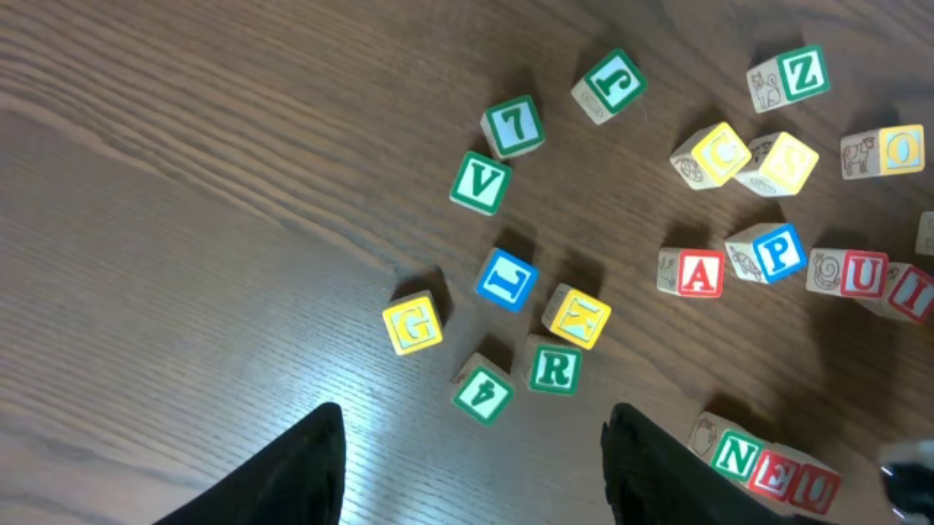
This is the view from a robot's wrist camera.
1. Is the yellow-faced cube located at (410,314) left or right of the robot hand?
For the yellow-faced cube located at (410,314), it's left.
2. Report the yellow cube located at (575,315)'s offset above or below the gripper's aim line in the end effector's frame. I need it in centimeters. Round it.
Move 9 cm down.
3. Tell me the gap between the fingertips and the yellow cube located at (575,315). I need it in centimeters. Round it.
My estimate: 21 cm.
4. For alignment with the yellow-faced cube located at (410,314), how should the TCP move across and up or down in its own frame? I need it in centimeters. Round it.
Go 4 cm left and 8 cm down.
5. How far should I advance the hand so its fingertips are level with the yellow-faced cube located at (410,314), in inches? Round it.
I'd say 7 in.
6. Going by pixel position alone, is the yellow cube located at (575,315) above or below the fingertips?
The yellow cube located at (575,315) appears above the fingertips in the photo.
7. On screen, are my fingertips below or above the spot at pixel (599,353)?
The fingertips appear below the spot at pixel (599,353) in the 2D image.
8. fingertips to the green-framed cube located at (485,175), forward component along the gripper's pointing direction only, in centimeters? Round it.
21 cm from the fingertips.
